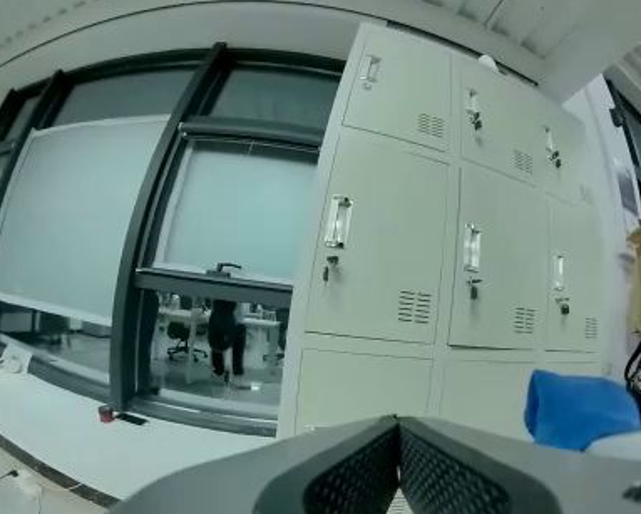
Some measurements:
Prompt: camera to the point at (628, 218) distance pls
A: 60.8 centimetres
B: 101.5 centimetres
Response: B

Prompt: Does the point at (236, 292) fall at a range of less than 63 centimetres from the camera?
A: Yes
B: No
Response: B

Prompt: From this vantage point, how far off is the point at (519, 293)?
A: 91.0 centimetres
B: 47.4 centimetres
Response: B

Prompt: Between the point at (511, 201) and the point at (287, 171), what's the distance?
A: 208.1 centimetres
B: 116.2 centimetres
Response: B

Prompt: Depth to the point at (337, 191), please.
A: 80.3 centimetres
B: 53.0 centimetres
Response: B

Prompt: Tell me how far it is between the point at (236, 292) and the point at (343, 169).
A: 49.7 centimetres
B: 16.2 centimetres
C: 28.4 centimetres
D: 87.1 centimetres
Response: D

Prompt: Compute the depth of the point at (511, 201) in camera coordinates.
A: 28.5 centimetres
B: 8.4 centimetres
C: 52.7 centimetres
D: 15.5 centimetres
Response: C

